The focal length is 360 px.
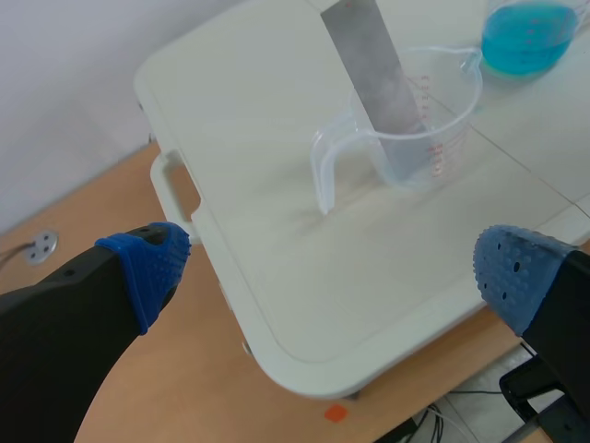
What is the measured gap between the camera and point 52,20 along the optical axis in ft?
1.89

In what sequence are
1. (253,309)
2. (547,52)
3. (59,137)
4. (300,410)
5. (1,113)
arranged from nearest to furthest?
(253,309)
(547,52)
(300,410)
(1,113)
(59,137)

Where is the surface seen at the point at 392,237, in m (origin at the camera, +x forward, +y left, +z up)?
(0.306, -0.079, -0.008)

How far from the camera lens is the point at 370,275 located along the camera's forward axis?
0.29 meters

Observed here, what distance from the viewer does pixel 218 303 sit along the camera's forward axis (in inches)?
22.62

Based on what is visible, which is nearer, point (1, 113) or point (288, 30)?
point (288, 30)

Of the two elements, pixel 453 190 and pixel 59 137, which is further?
pixel 59 137

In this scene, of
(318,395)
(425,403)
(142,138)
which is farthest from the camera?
(142,138)

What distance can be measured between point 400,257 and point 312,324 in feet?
0.29

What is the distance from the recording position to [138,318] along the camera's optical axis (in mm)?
91

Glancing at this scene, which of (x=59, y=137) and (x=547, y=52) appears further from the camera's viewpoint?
(x=59, y=137)

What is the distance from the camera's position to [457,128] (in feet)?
0.85

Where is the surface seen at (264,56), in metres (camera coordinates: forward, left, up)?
(0.476, 0.045, 0.227)

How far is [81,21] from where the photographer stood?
597 mm

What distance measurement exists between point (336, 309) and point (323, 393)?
0.06 metres

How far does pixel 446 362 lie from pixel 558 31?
1.205 feet

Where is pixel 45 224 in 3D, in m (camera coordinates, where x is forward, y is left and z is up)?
(0.778, 0.549, 0.008)

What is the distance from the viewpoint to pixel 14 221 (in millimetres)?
786

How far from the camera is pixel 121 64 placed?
676 mm

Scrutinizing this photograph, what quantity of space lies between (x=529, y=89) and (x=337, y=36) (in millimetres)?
203

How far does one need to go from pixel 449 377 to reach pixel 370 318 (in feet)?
0.77

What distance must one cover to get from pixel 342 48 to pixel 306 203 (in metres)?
0.14

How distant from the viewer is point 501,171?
0.31 m
